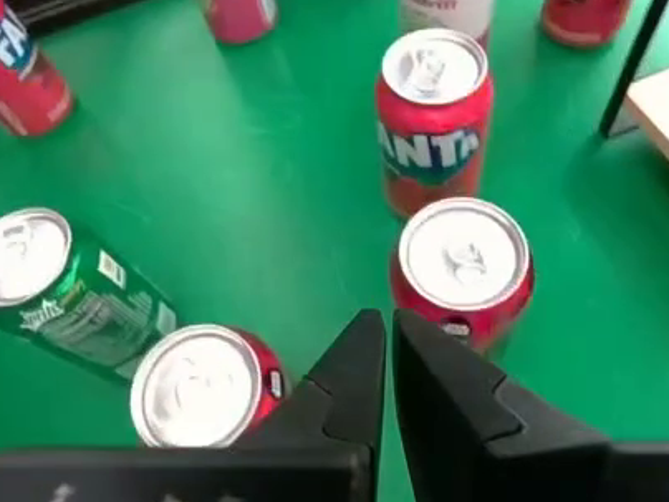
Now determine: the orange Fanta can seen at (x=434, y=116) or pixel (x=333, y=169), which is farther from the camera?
Pixel (x=333, y=169)
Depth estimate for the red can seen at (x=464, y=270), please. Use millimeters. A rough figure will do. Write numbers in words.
Two hundred twenty-six millimetres
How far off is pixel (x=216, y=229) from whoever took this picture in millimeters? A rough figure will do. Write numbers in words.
Four hundred one millimetres
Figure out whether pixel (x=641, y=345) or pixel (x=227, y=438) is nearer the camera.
Pixel (x=227, y=438)
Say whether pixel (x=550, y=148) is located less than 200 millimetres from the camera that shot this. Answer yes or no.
No
